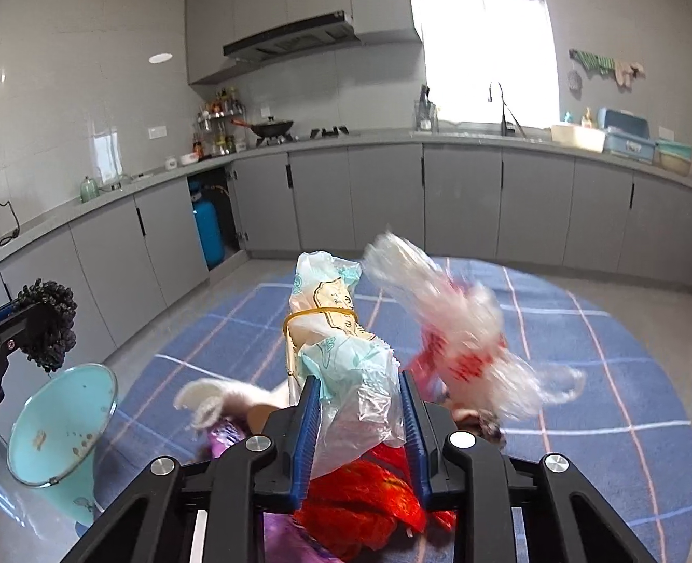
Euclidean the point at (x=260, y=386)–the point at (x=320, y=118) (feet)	7.7
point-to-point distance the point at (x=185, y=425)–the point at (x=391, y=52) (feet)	7.9
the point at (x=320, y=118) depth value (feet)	7.2
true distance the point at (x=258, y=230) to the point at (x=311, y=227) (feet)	1.4
